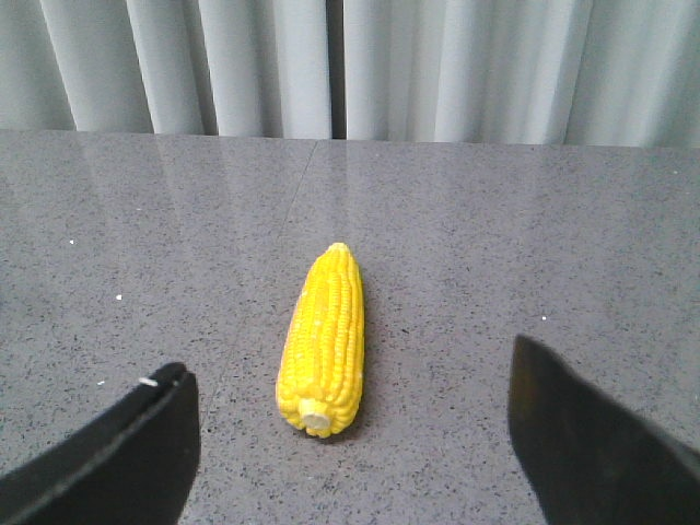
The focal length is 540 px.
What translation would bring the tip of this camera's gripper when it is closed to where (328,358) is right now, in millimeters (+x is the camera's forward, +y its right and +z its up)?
(199, -13, -32)

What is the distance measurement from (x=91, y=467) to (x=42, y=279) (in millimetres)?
442

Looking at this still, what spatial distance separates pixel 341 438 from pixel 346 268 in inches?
4.96

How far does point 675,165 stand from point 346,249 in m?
0.424

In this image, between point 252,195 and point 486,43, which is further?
point 486,43

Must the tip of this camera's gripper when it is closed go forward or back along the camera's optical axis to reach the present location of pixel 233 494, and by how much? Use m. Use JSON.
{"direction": "forward", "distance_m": 0.180}

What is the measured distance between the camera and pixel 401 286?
44.5 cm

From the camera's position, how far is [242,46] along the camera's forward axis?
675mm

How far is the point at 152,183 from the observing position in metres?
0.606

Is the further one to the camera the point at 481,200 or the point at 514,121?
the point at 514,121

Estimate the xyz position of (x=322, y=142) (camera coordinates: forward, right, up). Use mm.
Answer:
(690, -31, 137)

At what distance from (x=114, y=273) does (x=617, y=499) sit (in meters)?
0.453

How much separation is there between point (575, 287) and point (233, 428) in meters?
0.287

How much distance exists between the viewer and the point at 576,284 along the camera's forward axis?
0.441 metres

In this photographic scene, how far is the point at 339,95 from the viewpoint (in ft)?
2.294

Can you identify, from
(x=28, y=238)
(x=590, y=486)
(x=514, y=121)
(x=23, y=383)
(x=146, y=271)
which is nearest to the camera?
(x=590, y=486)

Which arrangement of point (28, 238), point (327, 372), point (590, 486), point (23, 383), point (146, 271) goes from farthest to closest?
1. point (28, 238)
2. point (146, 271)
3. point (23, 383)
4. point (327, 372)
5. point (590, 486)

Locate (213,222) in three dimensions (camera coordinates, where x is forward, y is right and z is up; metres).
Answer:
(0.532, -0.131, 0.027)

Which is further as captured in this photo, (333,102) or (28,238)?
(333,102)

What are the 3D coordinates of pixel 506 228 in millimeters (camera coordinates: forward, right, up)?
(514, 153, 21)

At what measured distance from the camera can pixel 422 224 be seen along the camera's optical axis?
1.717 feet

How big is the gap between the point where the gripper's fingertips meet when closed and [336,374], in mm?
197

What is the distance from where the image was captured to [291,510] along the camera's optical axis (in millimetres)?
288

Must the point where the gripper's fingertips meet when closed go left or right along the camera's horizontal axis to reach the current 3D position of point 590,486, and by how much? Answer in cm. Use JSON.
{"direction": "right", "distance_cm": 3.5}

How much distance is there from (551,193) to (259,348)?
357 millimetres

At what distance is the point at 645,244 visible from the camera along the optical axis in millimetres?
486

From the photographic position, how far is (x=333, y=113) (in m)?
0.712
